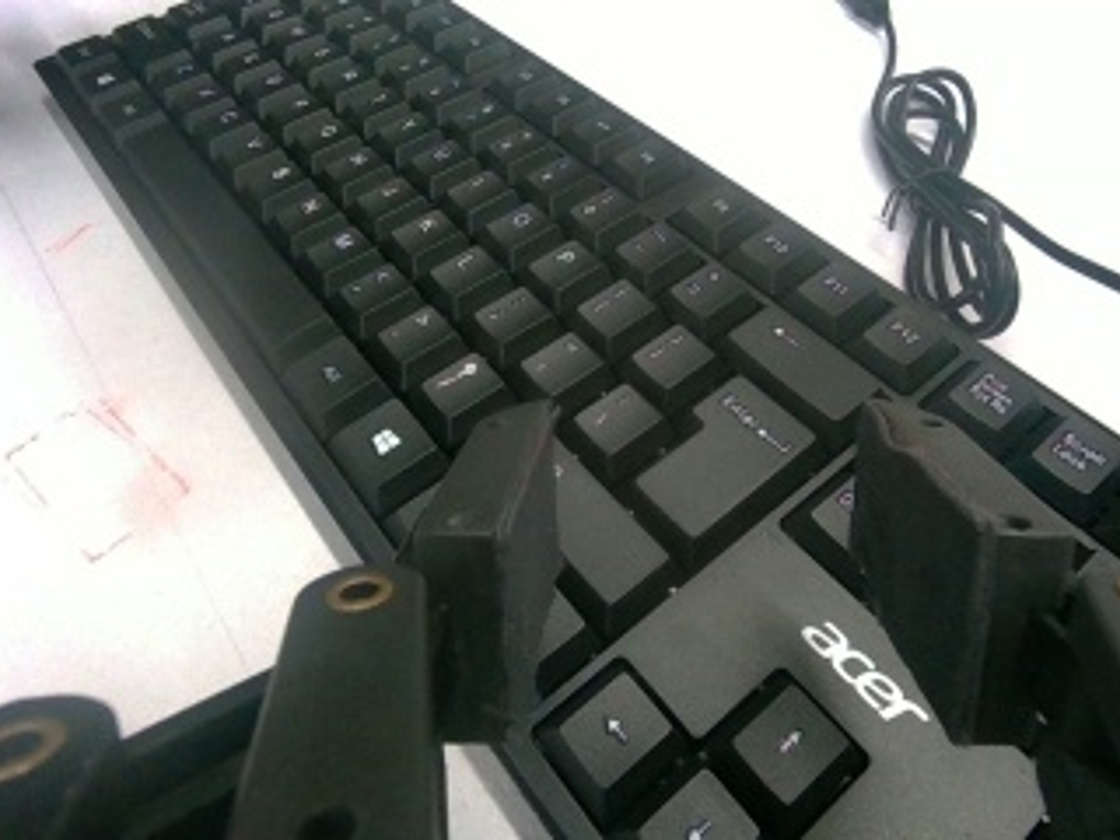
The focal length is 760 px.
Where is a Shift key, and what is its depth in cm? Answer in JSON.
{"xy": [729, 474], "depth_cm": 14.2}
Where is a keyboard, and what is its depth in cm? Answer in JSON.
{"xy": [453, 250], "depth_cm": 18.6}
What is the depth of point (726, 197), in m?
0.193
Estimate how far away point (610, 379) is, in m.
0.160
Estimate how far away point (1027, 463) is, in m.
0.143
